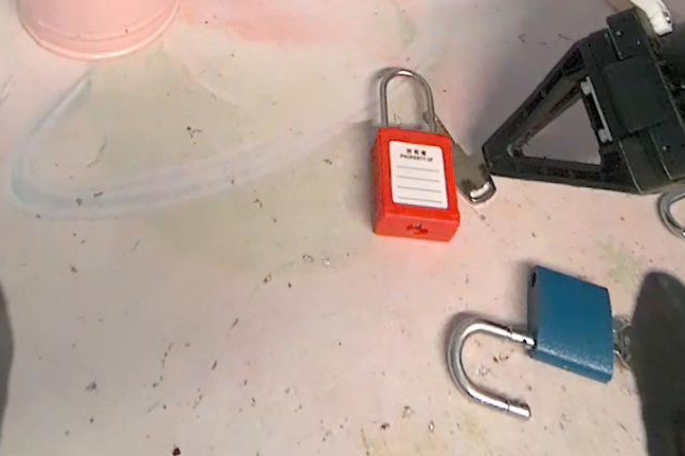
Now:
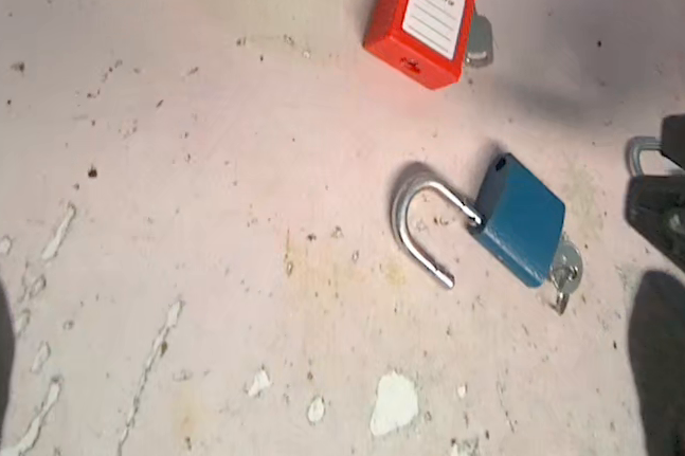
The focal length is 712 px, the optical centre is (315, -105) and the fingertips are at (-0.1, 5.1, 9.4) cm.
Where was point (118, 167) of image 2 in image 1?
[196, 437]
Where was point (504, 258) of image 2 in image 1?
[570, 366]
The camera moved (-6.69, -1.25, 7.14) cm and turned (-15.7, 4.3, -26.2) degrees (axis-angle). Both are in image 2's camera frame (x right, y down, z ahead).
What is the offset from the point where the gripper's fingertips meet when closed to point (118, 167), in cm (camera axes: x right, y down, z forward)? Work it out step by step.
Same point in image 1: (196, 437)
Lens distortion: small, but non-square pixels can throw off triangulation
Estimated depth ≈ 24.4 cm
Right of the camera ≈ -6.7 cm
Down from the camera ≈ 8.6 cm
From the fingertips = (right, down, depth) - fingertips = (-6.7, 8.6, 24.4) - (-0.1, 5.1, 9.4) = (-6.6, 3.5, 15.0) cm
Is that point where the fingertips would close? no
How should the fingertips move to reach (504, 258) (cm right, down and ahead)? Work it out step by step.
Same point in image 1: (570, 366)
Lens distortion: small, but non-square pixels can throw off triangulation
Estimated depth ≈ 29.4 cm
Right of the camera ≈ 7.8 cm
Down from the camera ≈ 13.9 cm
From the fingertips = (right, down, depth) - fingertips = (7.8, 13.9, 29.4) - (-0.1, 5.1, 9.4) = (7.9, 8.8, 20.0) cm
Is that point where the fingertips would close? no
